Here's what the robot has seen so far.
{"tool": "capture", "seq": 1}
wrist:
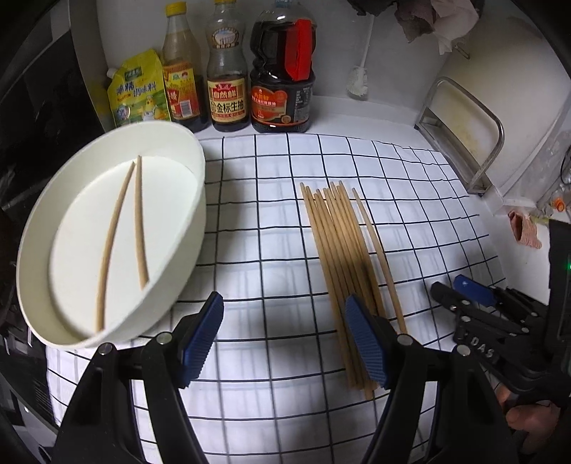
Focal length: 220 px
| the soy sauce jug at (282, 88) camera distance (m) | 0.254 |
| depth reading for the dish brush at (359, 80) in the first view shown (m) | 0.316 |
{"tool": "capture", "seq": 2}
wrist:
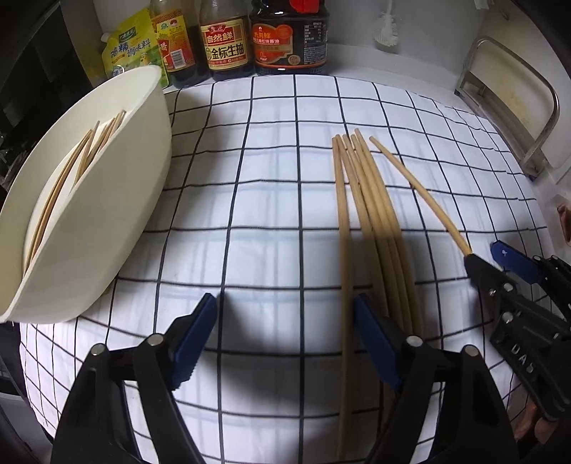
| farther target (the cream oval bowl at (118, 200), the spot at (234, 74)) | spot at (234, 74) |
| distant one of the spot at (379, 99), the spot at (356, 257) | spot at (379, 99) |
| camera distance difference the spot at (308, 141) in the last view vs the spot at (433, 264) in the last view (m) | 0.049 |
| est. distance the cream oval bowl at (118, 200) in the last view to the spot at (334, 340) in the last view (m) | 0.147 |
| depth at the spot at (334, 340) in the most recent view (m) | 0.112 |
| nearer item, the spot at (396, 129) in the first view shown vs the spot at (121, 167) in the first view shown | spot at (121, 167) in the first view shown |
